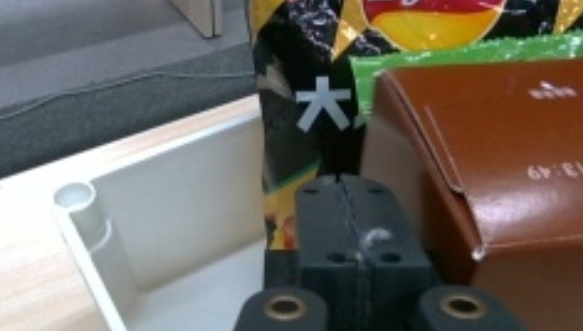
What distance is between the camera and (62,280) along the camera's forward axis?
0.935 ft

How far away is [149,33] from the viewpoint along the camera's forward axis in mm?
1749

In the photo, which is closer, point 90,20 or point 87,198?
point 87,198

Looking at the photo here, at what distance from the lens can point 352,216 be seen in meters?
0.09

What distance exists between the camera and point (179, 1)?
1841mm

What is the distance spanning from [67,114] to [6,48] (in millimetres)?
418

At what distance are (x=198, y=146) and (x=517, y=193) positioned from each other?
19.2 centimetres

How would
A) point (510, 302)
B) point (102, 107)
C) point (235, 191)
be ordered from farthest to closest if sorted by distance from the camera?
point (102, 107), point (235, 191), point (510, 302)

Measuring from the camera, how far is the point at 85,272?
0.634 ft

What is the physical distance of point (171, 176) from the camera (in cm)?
25.1

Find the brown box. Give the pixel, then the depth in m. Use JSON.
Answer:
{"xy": [574, 193], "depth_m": 0.086}

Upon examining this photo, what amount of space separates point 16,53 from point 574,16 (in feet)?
5.62

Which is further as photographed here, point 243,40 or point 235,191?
point 243,40

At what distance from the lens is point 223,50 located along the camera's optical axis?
1704 millimetres

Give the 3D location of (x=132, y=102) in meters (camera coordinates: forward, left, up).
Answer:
(1.481, 0.439, 0.173)

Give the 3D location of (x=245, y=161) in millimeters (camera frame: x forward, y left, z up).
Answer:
(271, 23, 2)

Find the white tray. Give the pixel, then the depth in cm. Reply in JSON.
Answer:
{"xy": [112, 258], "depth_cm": 24.3}

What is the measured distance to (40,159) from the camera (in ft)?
4.25

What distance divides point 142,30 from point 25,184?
1.53m
